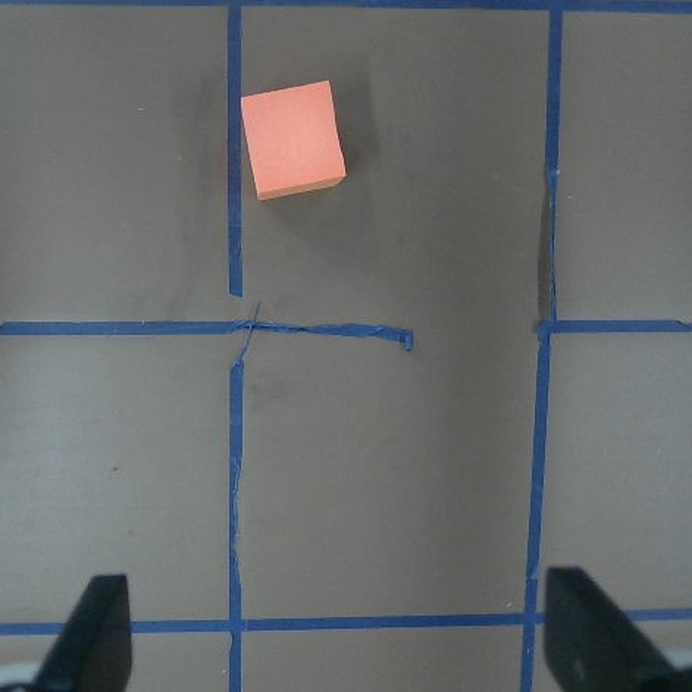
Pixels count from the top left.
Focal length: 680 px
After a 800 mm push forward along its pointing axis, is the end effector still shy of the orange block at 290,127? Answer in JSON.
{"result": false}
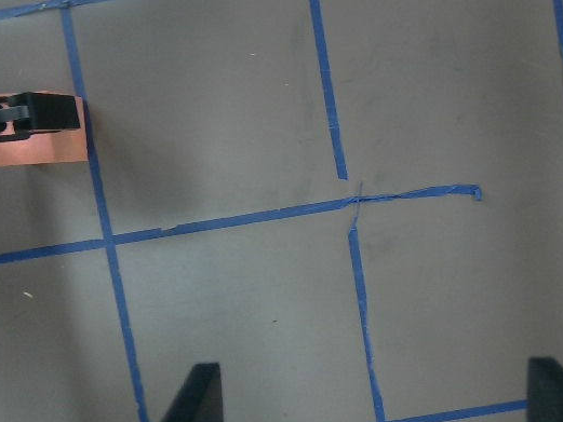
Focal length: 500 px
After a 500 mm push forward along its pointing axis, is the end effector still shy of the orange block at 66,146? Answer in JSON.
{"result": false}
